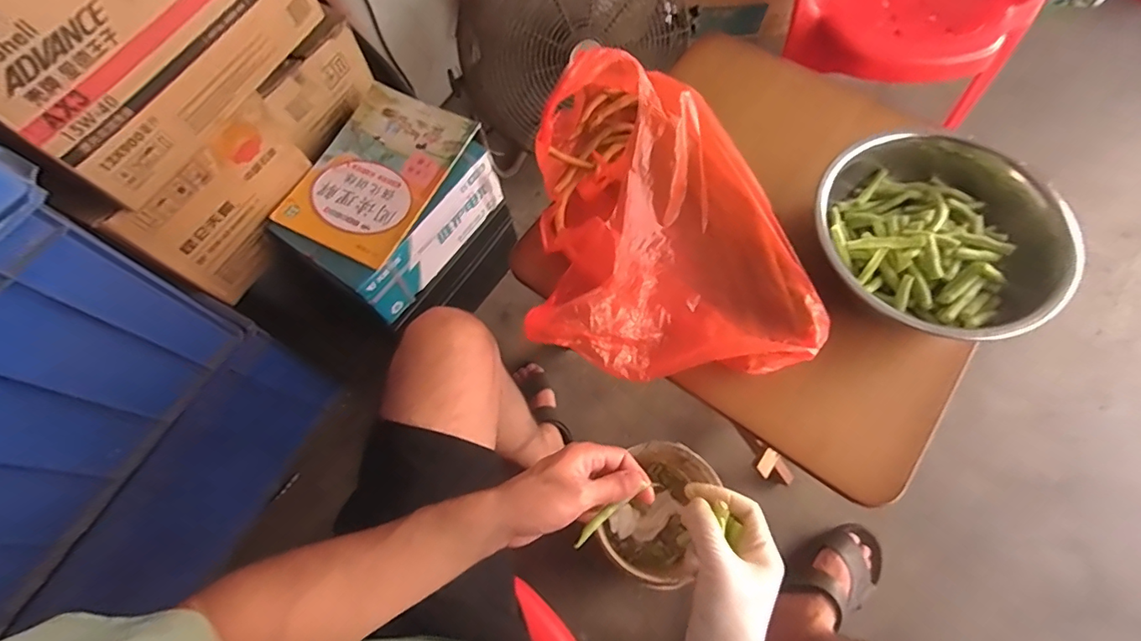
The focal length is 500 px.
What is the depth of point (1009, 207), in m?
0.470
